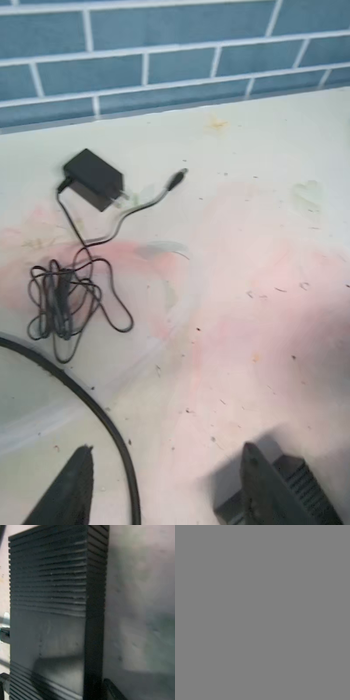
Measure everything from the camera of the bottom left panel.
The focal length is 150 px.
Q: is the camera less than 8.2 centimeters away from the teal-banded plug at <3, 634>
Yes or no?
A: no
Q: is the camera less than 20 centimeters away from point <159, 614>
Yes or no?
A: yes
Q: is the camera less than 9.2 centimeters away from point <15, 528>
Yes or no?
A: no
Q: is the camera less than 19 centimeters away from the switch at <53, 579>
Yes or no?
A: yes
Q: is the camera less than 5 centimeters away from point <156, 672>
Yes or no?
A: no
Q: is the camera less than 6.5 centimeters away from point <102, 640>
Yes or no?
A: no
